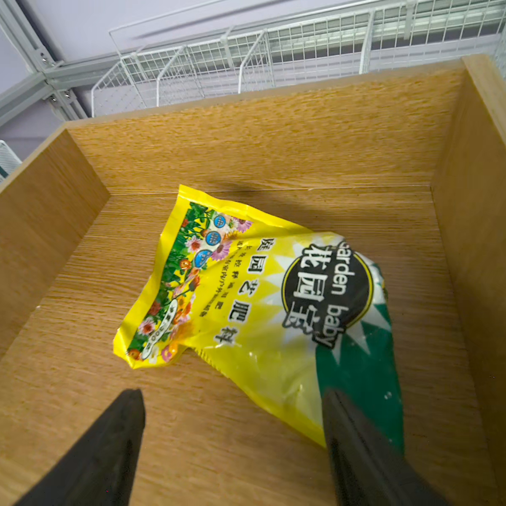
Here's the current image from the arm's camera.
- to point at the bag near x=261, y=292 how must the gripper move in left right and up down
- 0.016 meters to the right and 0.008 meters up to line up with the bag near x=261, y=292.
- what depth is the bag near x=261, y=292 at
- The depth is 0.138 meters.
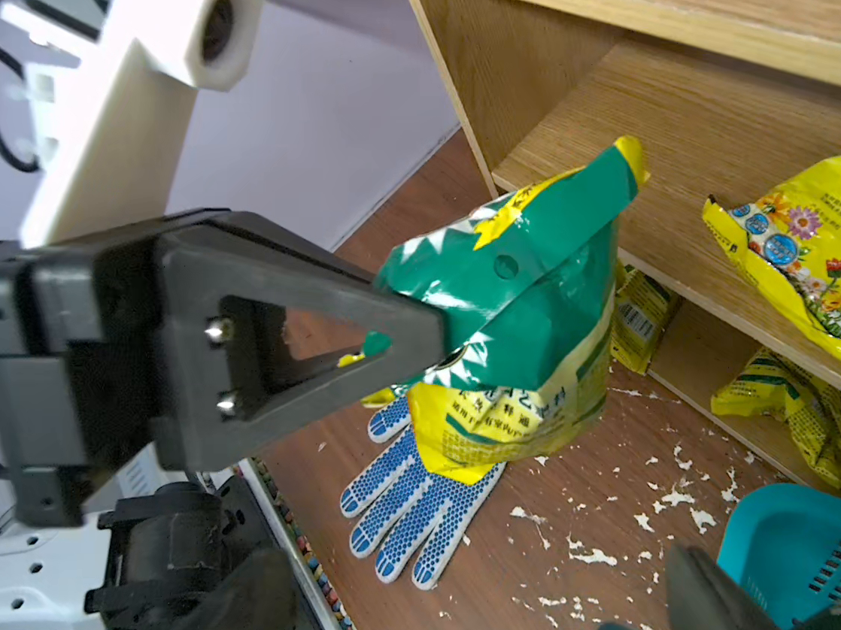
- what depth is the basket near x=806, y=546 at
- The depth is 0.271 meters.
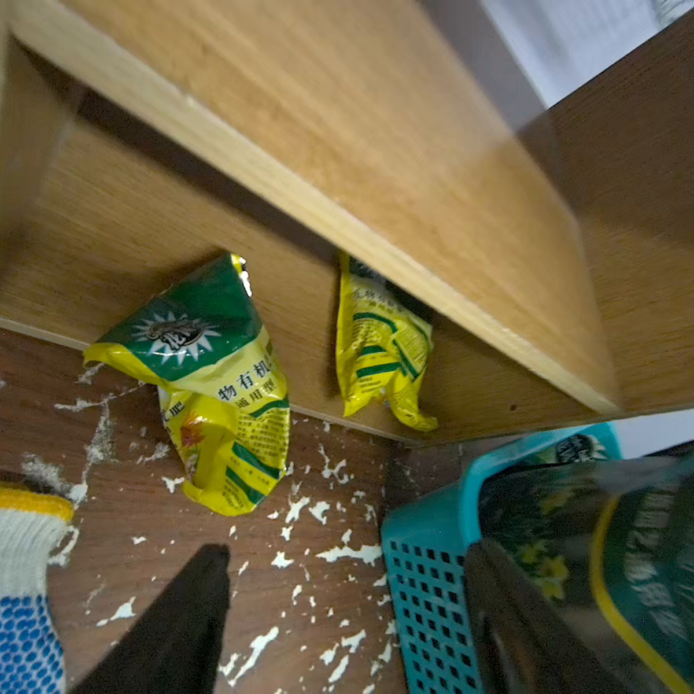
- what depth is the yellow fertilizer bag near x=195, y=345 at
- The depth is 0.165 meters.
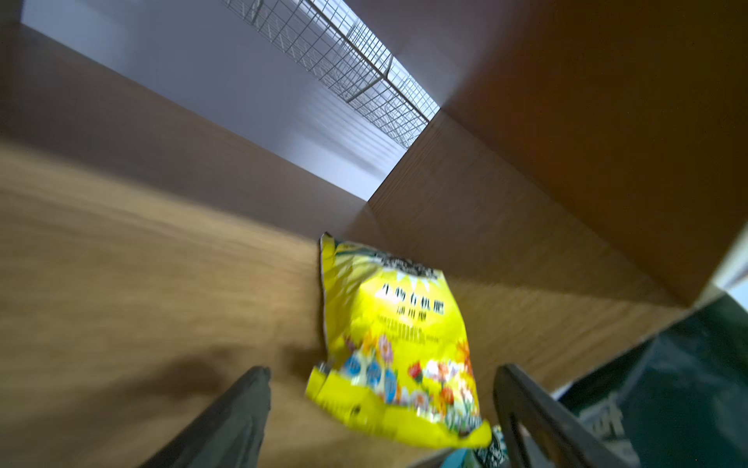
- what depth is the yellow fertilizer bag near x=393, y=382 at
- The depth is 0.118 meters.
